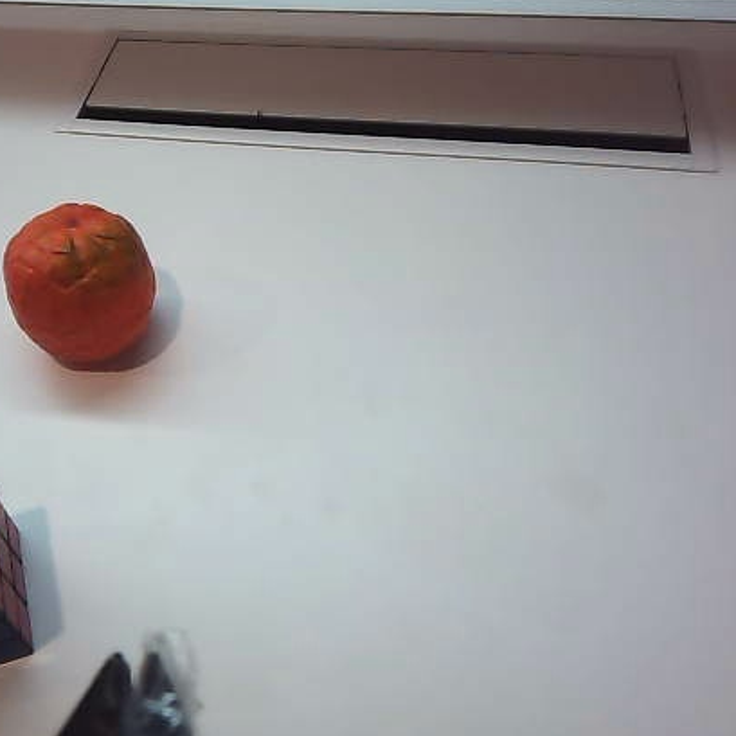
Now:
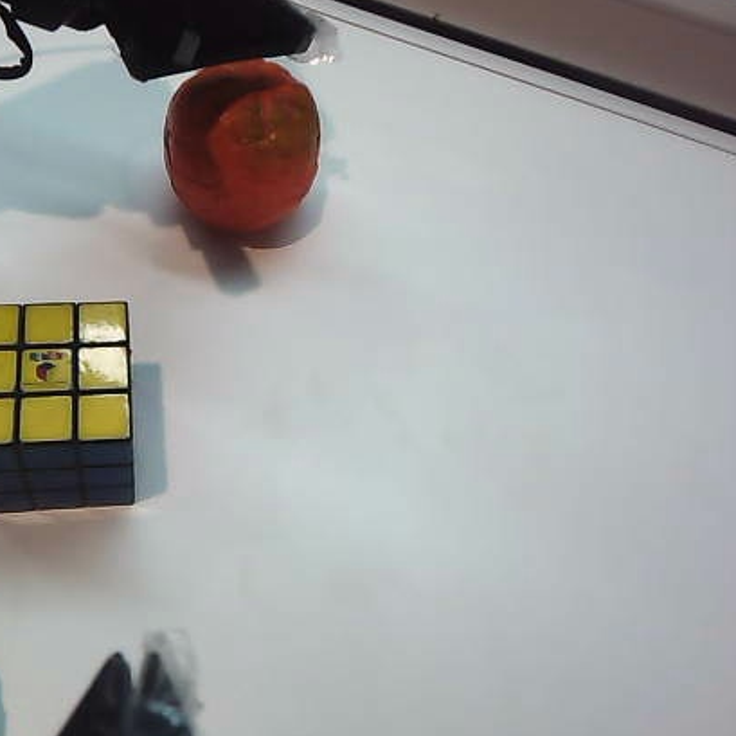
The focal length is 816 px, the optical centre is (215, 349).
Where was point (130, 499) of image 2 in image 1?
[27, 649]
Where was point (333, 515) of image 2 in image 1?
[227, 613]
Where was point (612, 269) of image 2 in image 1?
[458, 304]
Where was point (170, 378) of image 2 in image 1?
[54, 518]
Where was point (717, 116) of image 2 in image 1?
[533, 135]
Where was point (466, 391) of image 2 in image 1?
[338, 457]
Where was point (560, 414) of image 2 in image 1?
[431, 456]
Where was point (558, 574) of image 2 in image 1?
[454, 617]
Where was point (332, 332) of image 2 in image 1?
[202, 432]
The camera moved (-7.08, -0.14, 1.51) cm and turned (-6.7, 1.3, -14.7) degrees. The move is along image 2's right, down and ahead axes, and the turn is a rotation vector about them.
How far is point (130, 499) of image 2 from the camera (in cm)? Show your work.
Match in image 1: (27, 649)
Lens distortion: small
Corrected for the turn = (27, 649) rotated by (6.7, -1.3, 14.7) degrees = (-43, 490)
Parallax in x = -43 - 130 = -173 px
Pixels from centre = -43 - 215 = -258 px
Depth = (focal length × move right - pixels from centre × move ahead) / parallax = (816 × (-7.08) - (-258) × 1.51) / (-173) = (-5777.28 - (-389.58)) / (-173) = -5387.7 / (-173) = 31.1 cm
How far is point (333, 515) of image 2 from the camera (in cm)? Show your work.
Match in image 1: (227, 613)
Lens distortion: small
Corrected for the turn = (227, 613) rotated by (6.7, -1.3, 14.7) degrees = (155, 504)
Parallax in x = 155 - 333 = -178 px
Pixels from centre = 155 - 215 = -60 px
Depth = (focal length × move right - pixels from centre × move ahead) / parallax = (816 × (-7.08) - (-60) × 1.51) / (-178) = (-5777.28 - (-90.6)) / (-178) = -5686.68 / (-178) = 31.9 cm
